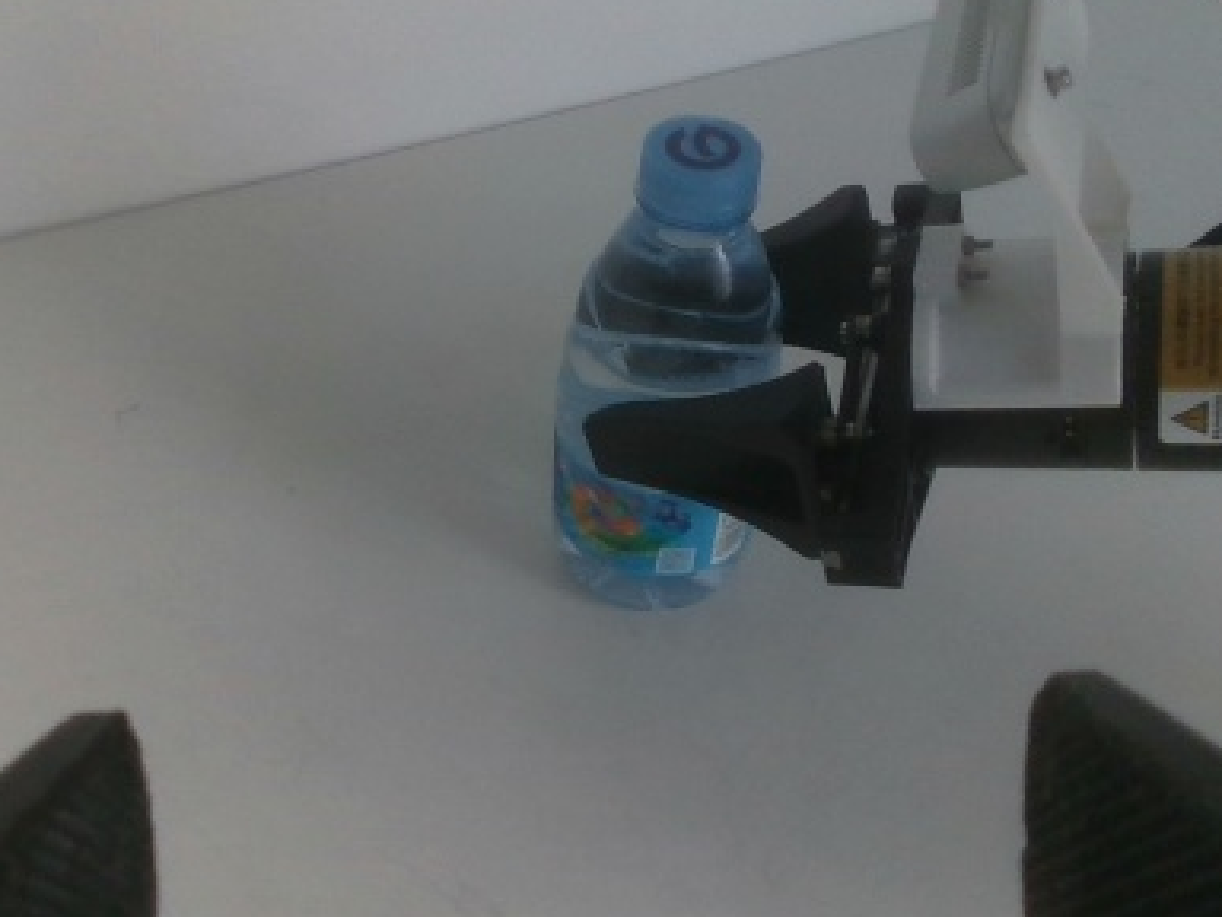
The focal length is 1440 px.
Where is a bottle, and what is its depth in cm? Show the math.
Position in the image: (673, 329)
Opposite edges: (569, 344), (763, 379)
Size in the image = √((763 − 569)² + (379 − 344)²) = 197 px
Actual size ≈ 5.3 cm
Depth = focal length × actual size / size in the image = 1440 × 5.3 / 197 = 38.7 cm
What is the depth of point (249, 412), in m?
0.525
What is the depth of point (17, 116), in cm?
55.8
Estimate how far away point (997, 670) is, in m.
0.447
